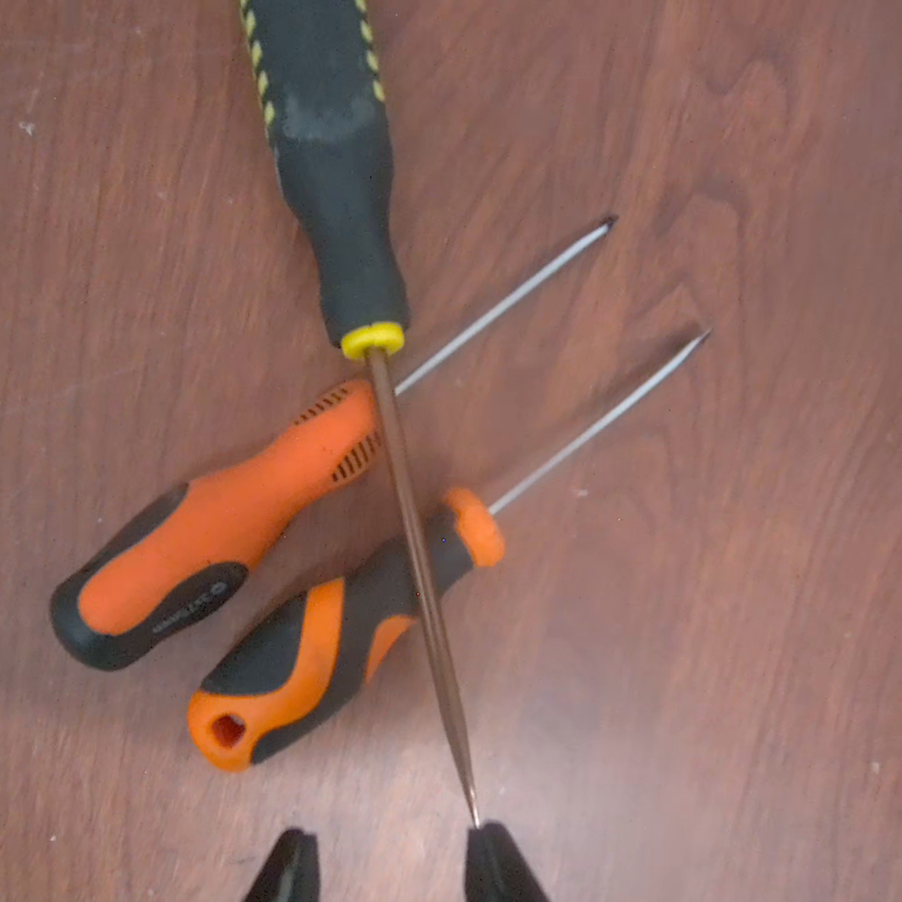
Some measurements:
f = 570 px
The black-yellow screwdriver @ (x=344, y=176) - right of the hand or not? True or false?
False
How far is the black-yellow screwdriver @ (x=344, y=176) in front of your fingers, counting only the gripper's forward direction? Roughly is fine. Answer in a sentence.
Looking down the gripper's axis, the fingertips are behind the black-yellow screwdriver @ (x=344, y=176) by 0.07 m.
